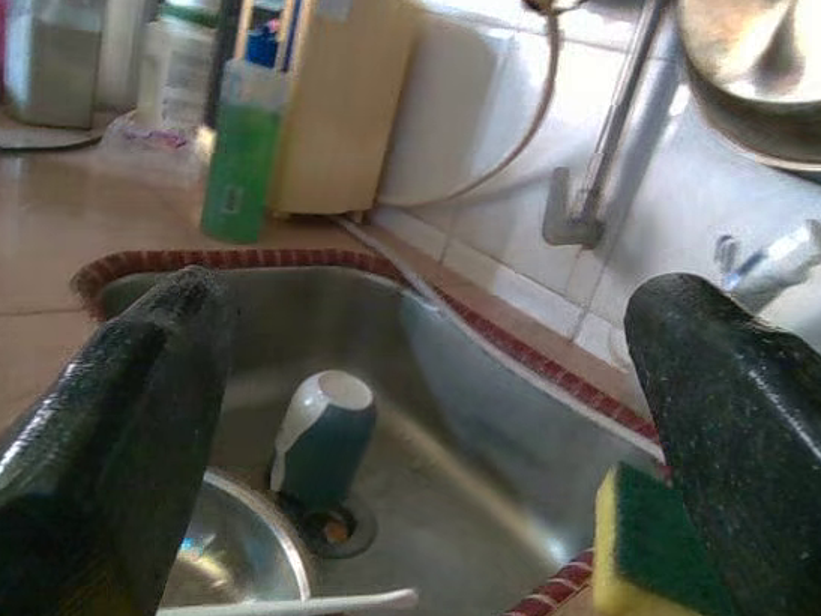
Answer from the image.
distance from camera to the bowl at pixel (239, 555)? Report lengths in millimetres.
237 millimetres

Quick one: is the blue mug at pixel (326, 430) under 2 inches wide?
no

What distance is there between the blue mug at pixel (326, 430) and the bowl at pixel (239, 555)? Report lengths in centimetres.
26.7 centimetres

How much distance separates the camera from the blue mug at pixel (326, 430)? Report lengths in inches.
19.8 inches

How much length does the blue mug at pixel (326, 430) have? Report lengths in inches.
4.7 inches

